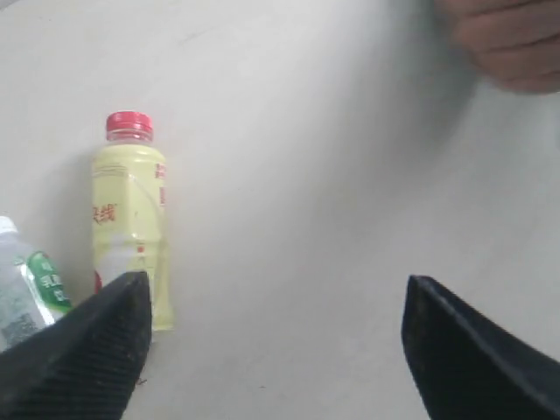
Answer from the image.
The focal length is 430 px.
Relative to the jaws, the side-to-side position of the yellow bottle at (129, 168) is 12.6 centimeters left.
The white bottle at (33, 301) lies roughly 28.4 centimeters from the fingertips.
In the gripper's forward direction, the gap from the tips to the yellow bottle at (129, 168) measures 24.2 centimeters.
